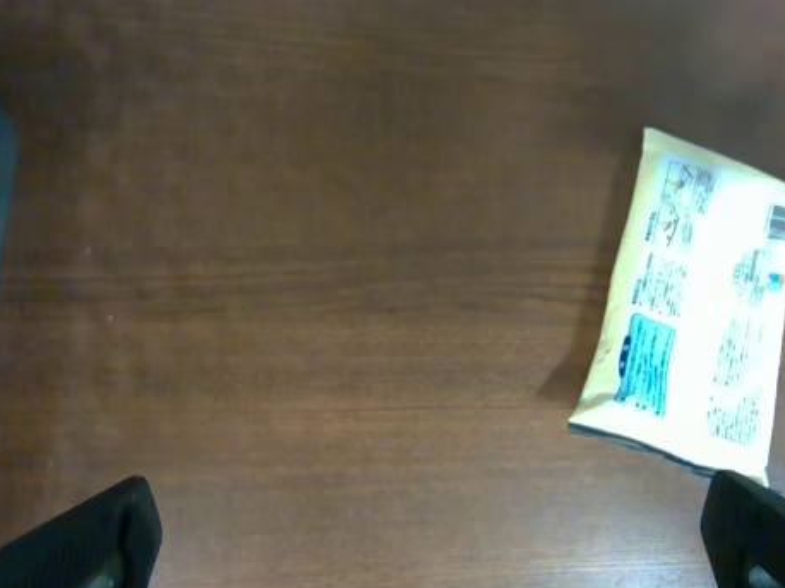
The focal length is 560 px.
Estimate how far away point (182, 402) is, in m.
0.340
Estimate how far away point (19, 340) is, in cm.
33.3
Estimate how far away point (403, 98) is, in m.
0.389
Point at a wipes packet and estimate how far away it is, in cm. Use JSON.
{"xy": [679, 393], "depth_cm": 36.8}
